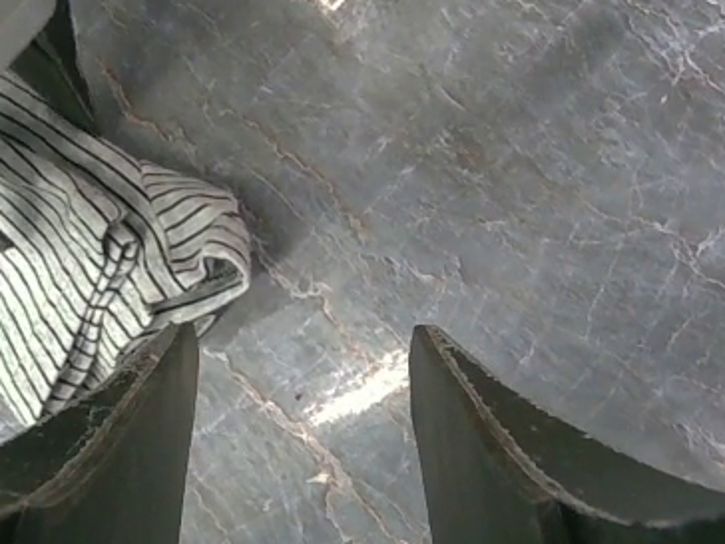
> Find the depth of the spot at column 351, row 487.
The camera is separated from the spot at column 351, row 487 by 26.5 centimeters.
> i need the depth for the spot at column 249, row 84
From the lens, the spot at column 249, row 84 is about 25.8 centimeters away.
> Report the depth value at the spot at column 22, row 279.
Seen from the camera, the spot at column 22, row 279 lies at a depth of 26.0 centimeters.
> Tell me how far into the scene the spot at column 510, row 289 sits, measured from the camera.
The camera is separated from the spot at column 510, row 289 by 24.8 centimeters.
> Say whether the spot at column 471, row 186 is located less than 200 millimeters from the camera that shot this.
No
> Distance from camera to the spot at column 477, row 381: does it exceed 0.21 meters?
No
